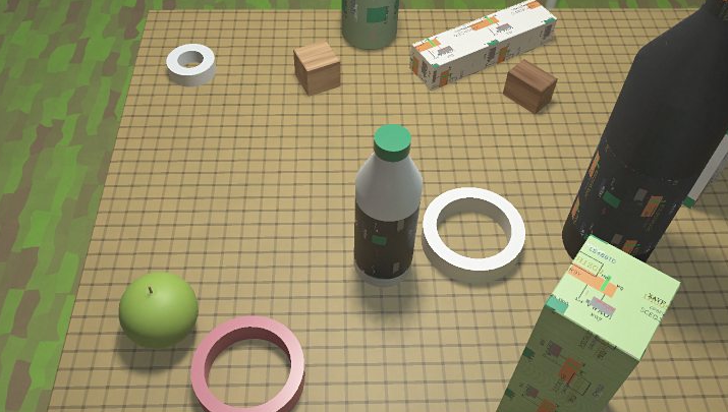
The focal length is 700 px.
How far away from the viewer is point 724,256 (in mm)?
728

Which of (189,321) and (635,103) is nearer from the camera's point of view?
(635,103)

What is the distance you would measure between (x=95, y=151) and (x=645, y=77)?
137.8 centimetres

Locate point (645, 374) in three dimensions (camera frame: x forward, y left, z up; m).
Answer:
(0.648, -0.256, -0.154)

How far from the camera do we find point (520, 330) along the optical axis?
0.672 metres

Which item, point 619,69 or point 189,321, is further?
point 619,69

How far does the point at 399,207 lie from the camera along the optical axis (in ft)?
1.949

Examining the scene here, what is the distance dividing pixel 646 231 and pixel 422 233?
0.697ft

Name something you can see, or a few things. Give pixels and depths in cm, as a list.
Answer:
- block (529, 86): 82.3 cm

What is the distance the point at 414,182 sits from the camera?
595 mm

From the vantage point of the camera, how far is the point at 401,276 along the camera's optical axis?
691mm

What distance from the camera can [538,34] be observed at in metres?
0.897

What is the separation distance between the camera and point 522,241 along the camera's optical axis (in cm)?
70.4

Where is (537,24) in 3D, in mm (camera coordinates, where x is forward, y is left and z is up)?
(886, -218, 228)

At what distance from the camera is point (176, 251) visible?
71.6 cm

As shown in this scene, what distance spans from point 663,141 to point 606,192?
0.285ft

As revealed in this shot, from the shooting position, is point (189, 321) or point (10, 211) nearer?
point (189, 321)

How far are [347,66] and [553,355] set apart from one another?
0.503 m
